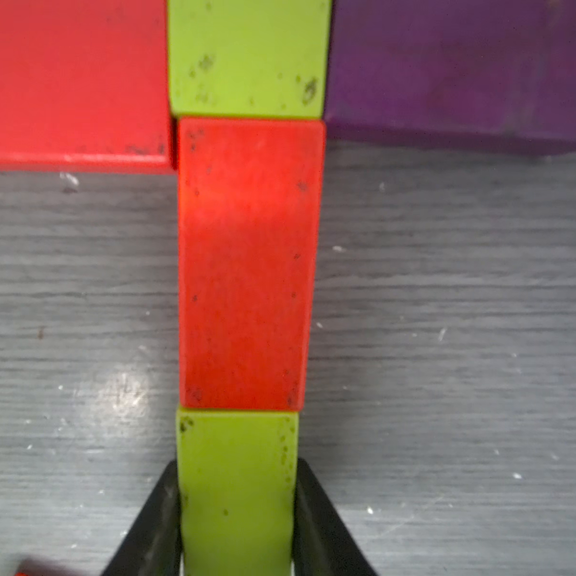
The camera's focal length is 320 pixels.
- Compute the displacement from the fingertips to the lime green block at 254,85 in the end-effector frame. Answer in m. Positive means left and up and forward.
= [-0.002, 0.093, 0.006]
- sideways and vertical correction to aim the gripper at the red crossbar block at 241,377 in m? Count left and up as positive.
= [0.001, 0.041]
